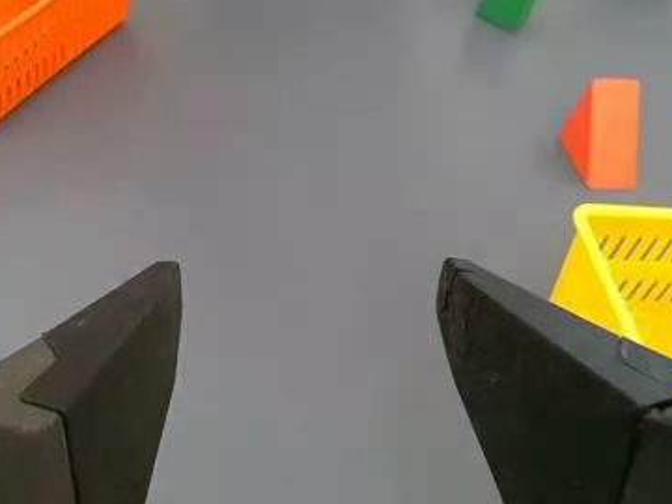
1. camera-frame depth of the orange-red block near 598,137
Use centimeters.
Estimated at 31.9 centimeters.
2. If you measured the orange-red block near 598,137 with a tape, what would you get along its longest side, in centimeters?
5.8 centimeters.
